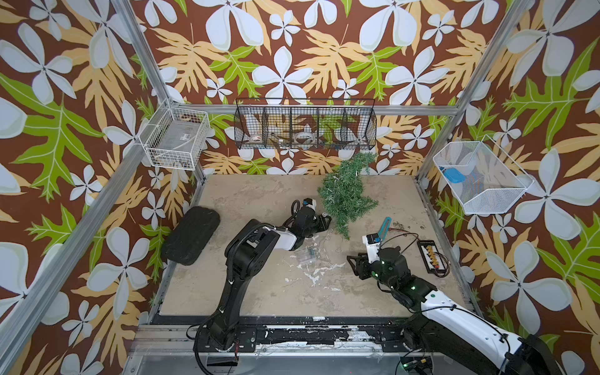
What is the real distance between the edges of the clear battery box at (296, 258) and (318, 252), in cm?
9.4
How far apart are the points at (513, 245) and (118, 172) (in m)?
1.218
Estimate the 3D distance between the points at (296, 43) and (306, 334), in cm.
98.6
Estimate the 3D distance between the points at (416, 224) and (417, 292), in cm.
52.9
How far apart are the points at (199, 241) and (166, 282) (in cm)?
21.3
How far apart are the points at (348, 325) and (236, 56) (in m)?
1.022
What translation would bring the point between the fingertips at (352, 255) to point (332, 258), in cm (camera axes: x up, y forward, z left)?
-3.8, 10.4, 6.1
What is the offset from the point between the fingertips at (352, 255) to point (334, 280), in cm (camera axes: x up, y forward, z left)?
-10.6, 4.7, 5.9
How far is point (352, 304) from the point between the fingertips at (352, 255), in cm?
17.7
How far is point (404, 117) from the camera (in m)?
1.005
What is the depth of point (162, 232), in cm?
92.3
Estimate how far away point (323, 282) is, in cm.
88.0
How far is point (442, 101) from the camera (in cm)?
94.6
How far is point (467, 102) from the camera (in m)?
0.916
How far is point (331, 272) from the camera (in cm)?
90.4
